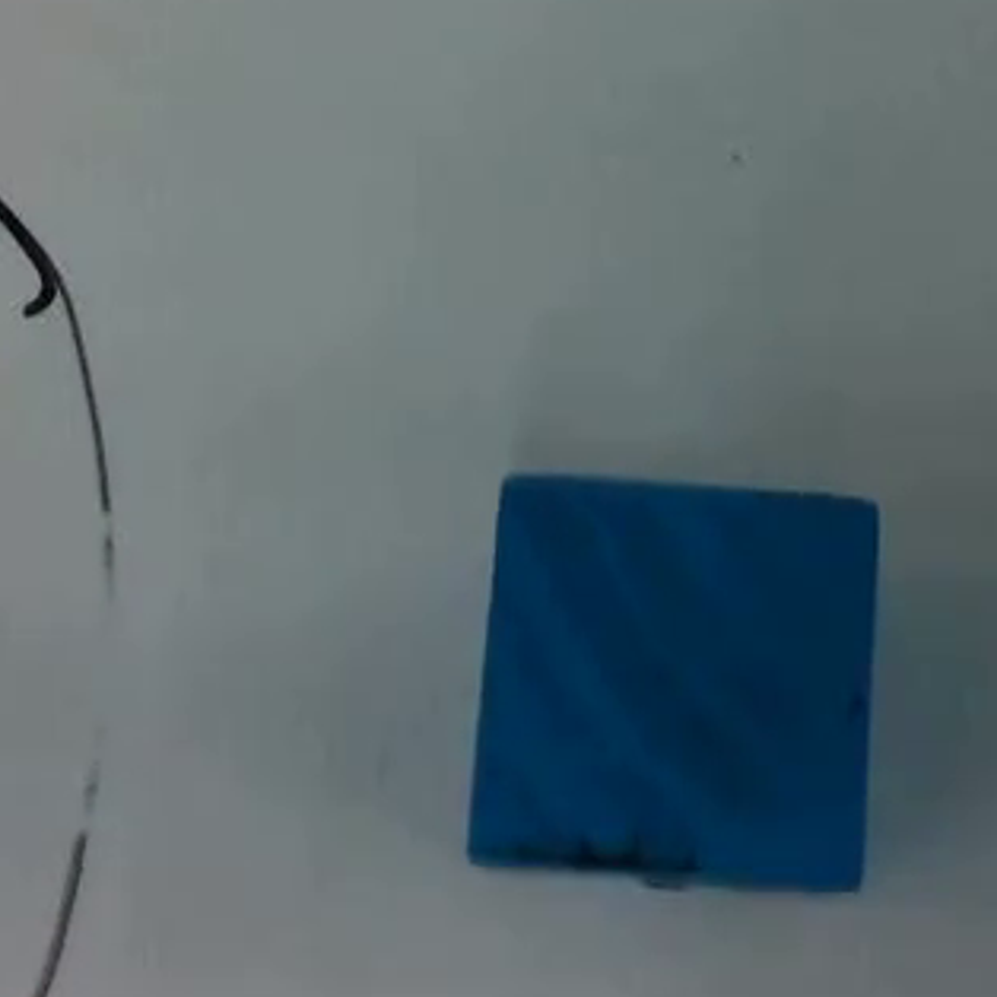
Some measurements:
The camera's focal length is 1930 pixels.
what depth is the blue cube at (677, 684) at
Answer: Approx. 24.1 centimetres.
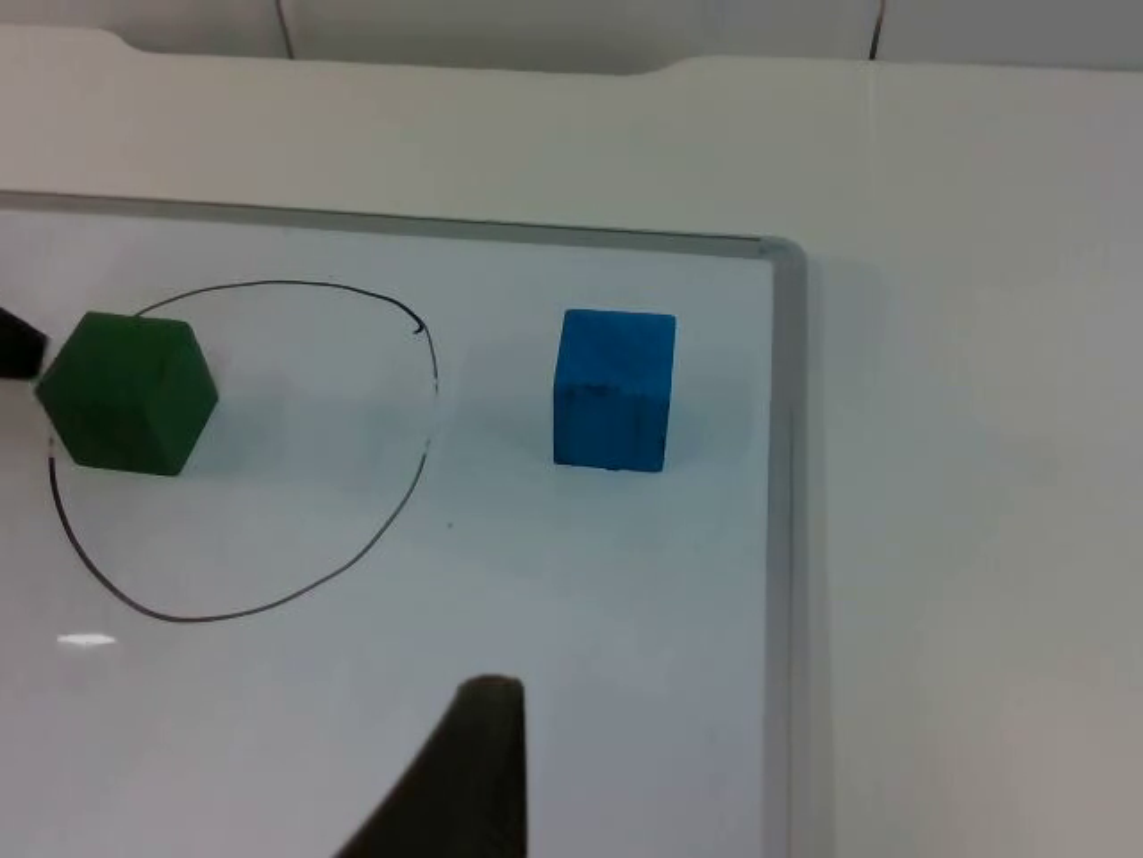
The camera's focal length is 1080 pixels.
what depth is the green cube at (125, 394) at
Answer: Approx. 45.0 centimetres.
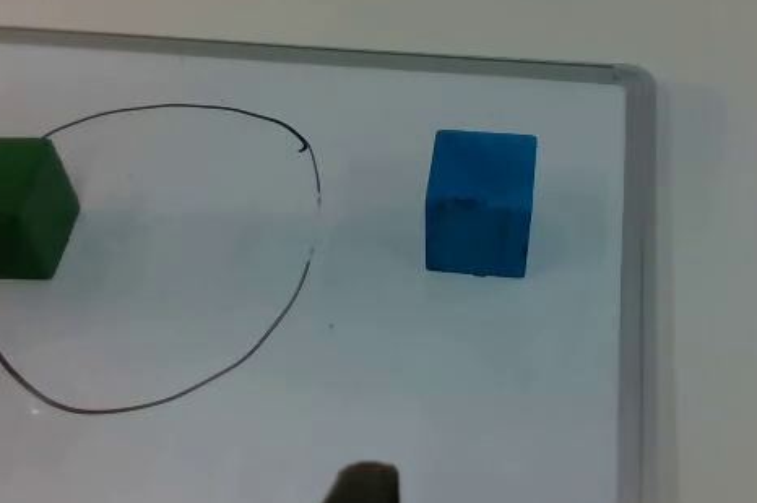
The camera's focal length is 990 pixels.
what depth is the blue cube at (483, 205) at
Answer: Approx. 44.4 centimetres.
